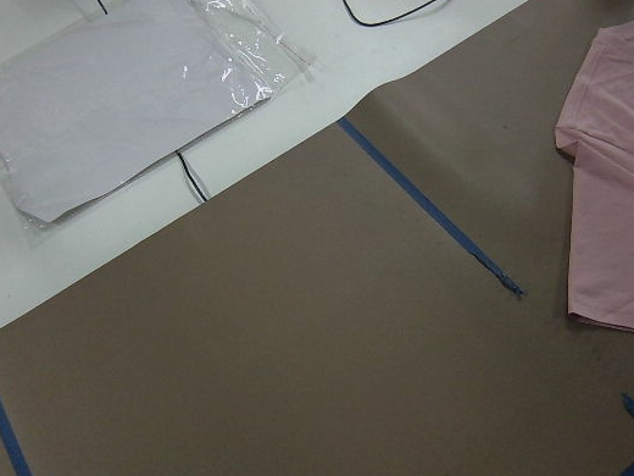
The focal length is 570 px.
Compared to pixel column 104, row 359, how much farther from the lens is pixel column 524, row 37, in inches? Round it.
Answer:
5 inches.
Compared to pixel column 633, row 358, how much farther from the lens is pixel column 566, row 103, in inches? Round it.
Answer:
5 inches.
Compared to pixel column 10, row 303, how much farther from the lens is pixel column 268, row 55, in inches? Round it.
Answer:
6 inches.
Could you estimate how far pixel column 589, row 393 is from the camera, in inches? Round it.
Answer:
17 inches.
